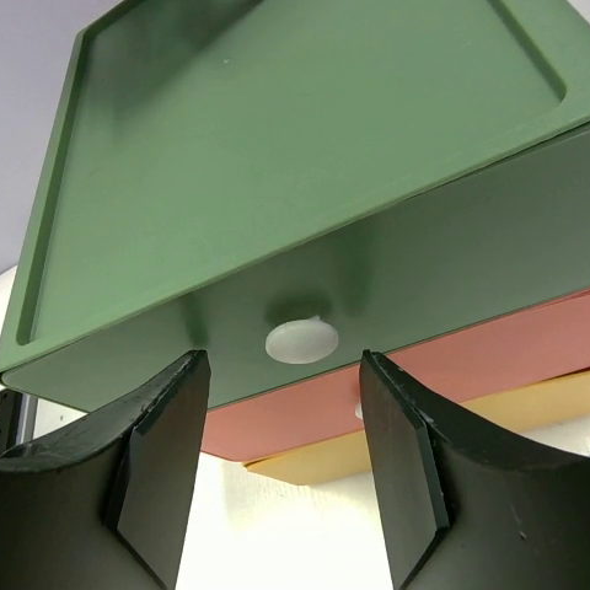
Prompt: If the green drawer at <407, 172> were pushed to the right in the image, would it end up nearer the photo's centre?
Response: no

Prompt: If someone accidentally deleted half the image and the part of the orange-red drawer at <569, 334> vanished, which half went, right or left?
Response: right

